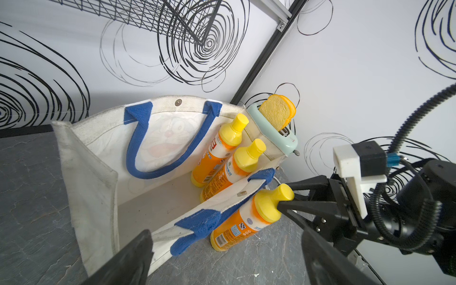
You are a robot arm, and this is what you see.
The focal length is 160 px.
Q1. If you convert top-origin pixel y to y-up coordinates using y' = height - y, which has the smaller y', the yellow squat bottle @ [257, 214] or the orange bottle @ [241, 164]?
A1. the yellow squat bottle

Q2. Would a gripper starting at the right edge of the image have more or less risk of hitting the bag @ [132, 151] than one at the left edge?
A2. less

